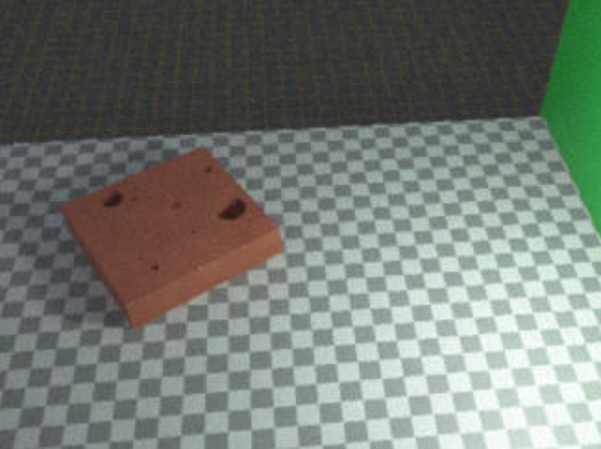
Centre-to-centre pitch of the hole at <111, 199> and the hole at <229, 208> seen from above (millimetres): 156
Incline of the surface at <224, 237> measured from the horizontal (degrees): 0
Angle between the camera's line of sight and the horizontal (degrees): 47
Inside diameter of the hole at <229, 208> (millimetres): 42
